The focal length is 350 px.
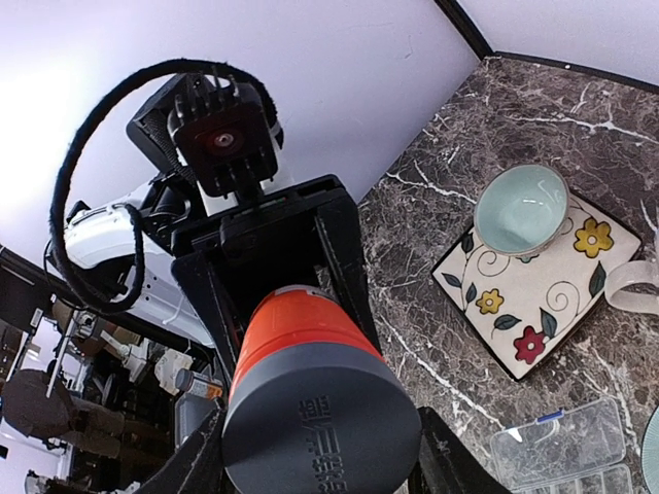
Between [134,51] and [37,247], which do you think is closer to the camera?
[134,51]

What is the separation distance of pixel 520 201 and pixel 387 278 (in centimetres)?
25.0

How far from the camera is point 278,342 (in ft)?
0.298

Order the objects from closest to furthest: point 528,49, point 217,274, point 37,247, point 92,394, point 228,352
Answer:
point 228,352
point 217,274
point 528,49
point 37,247
point 92,394

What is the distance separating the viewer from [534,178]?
35.4 centimetres

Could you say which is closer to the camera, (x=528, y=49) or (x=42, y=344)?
(x=528, y=49)

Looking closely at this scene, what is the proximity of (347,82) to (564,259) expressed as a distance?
0.508 metres

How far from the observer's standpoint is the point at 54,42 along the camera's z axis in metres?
0.445

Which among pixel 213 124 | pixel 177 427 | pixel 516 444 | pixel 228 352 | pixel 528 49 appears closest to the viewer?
pixel 213 124

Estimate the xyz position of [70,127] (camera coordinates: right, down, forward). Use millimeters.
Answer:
(-478, -231, 534)

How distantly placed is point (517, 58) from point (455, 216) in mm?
371

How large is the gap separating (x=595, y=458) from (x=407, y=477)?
0.309 m

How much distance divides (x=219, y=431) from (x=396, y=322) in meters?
0.449

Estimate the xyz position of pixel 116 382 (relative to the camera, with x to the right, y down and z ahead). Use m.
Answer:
(-1.891, 1.255, 2.759)

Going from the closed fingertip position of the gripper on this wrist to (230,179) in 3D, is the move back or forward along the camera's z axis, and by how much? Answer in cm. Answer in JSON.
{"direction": "forward", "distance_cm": 5.1}

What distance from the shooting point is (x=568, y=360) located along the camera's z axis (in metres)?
0.291

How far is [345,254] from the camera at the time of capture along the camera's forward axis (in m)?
0.162

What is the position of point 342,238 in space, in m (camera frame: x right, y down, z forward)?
(0.011, -0.004, 0.166)

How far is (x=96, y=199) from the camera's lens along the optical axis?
617 millimetres

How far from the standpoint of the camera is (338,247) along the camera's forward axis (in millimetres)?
164

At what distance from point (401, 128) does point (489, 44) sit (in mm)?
287

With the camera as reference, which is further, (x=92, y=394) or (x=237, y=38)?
(x=92, y=394)

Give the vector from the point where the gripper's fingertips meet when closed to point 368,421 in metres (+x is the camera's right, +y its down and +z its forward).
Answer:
(0.011, -0.011, -0.018)

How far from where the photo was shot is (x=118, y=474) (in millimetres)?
2265

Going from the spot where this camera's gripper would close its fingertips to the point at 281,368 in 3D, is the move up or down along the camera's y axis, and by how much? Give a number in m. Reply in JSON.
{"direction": "up", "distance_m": 0.025}

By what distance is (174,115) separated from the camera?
11.3 centimetres

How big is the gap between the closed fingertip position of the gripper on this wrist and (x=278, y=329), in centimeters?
3.1
